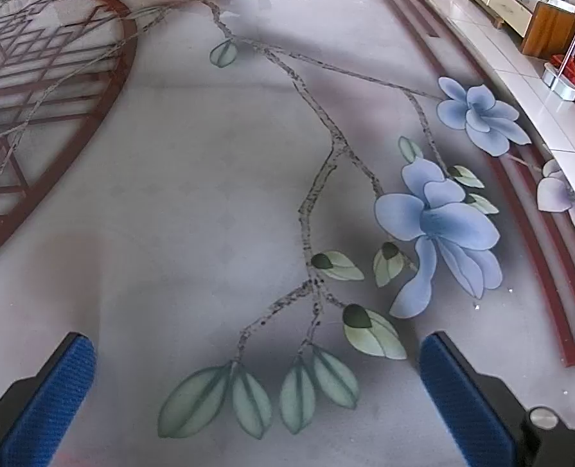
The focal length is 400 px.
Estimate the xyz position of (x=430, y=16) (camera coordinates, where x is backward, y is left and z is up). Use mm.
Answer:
(-266, -117, 171)

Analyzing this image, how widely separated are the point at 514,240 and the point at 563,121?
190.0 cm

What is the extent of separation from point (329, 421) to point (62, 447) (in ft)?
0.26

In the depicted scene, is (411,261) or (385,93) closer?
(411,261)

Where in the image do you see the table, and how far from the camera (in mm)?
[198,221], 141 mm

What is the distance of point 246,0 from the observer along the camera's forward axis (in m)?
0.26

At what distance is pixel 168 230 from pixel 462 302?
4.26 inches

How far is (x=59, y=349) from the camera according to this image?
91mm

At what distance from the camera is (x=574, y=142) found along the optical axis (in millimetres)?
1411

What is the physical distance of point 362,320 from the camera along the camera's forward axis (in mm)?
123

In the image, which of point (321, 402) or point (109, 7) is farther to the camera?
point (109, 7)

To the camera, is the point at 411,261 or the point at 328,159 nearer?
the point at 411,261

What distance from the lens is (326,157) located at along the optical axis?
16.3cm

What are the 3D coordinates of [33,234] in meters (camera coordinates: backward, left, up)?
(-0.132, 0.099, -0.001)

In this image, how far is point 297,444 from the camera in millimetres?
100

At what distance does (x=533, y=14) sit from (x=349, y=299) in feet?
7.99

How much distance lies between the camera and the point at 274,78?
0.643ft

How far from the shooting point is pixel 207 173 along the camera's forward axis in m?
0.15
